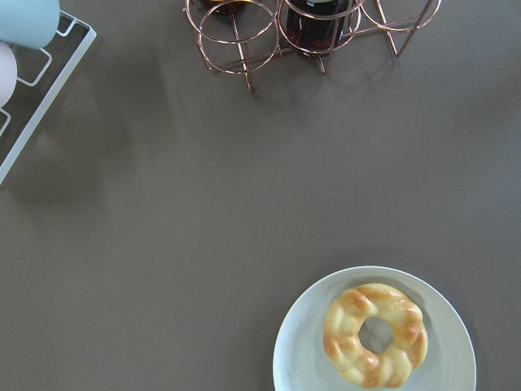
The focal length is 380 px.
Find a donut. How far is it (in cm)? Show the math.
Location: (362, 368)
Opposite edges: (323, 336), (426, 336)
Size in the image = 426 - 323 = 103 px
Physical size ~ 10.4 cm
Distance from the camera = focal length * physical size / size in the image = 380 * 10.4 / 103 = 38.4 cm
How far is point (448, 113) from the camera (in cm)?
43.4
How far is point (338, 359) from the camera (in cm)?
37.9
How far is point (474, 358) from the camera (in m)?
0.378
